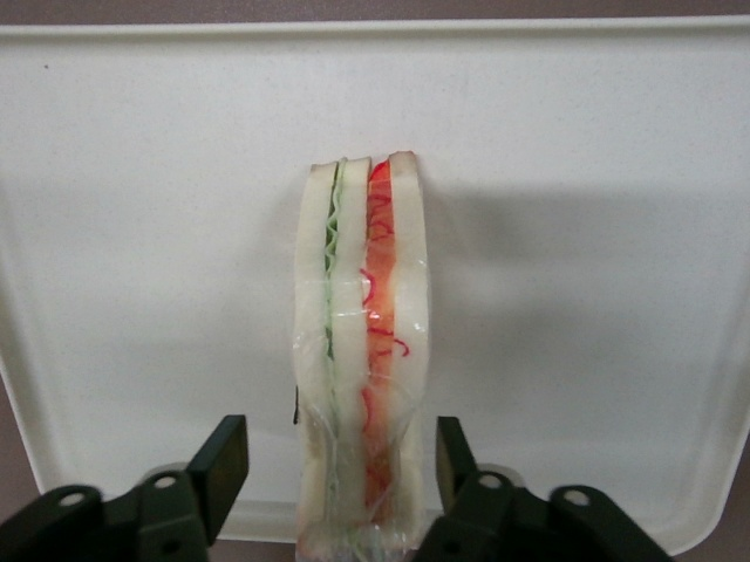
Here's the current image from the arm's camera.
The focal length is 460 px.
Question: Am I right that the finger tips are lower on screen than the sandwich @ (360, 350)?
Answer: Yes.

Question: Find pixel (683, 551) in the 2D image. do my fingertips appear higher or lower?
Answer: The fingertips are higher in the 2D image.

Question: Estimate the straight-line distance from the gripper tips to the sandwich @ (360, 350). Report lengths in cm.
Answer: That's about 3.4 cm.

